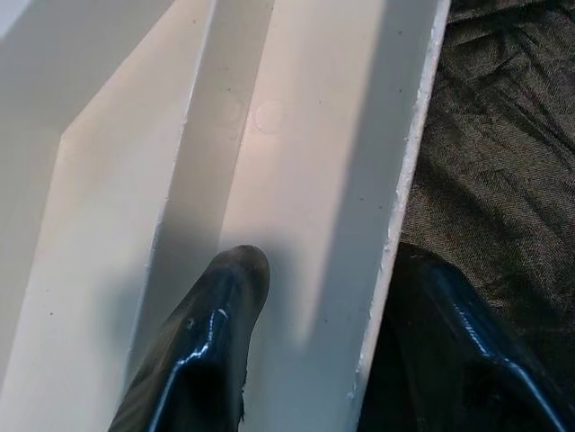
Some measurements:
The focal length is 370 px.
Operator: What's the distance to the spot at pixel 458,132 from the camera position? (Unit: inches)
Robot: Roughly 4.1 inches.
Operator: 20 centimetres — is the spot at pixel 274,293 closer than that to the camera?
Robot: Yes.
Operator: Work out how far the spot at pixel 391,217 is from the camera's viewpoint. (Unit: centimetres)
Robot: Roughly 7.0 centimetres.
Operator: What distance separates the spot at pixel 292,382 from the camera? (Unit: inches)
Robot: Roughly 4.1 inches.
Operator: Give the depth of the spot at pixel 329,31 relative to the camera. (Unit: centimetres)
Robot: Roughly 12.4 centimetres.
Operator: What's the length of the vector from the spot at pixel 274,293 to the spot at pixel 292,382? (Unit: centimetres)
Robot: Roughly 2.5 centimetres.
